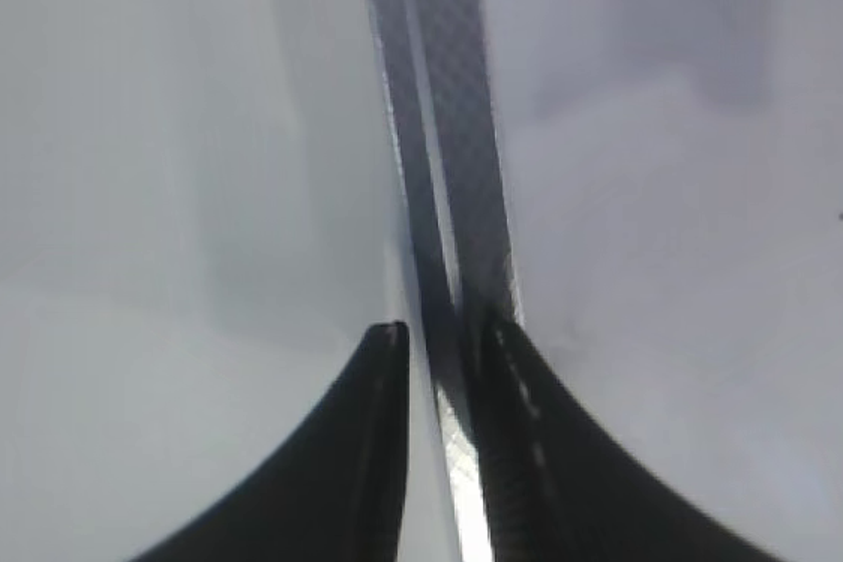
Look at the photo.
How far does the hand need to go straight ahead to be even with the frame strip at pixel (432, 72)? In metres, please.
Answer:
0.014 m
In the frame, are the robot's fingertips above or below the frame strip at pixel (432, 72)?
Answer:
below
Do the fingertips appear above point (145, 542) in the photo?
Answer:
yes
